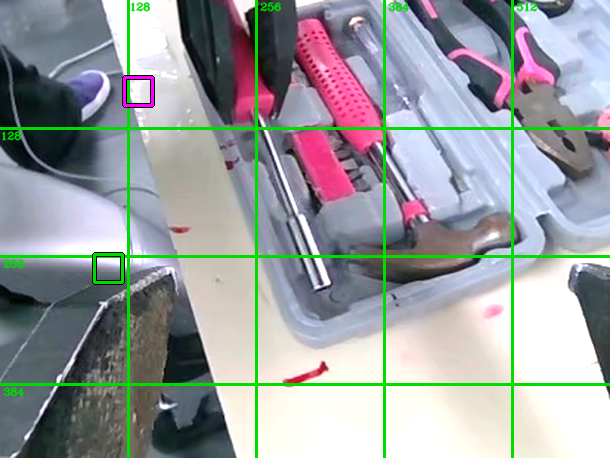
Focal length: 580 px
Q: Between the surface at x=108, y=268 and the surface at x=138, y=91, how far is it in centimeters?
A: Roughly 16.0 cm.
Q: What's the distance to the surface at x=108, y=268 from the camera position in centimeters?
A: Roughly 44.4 cm.
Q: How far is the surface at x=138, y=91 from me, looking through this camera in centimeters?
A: Roughly 34.2 cm.
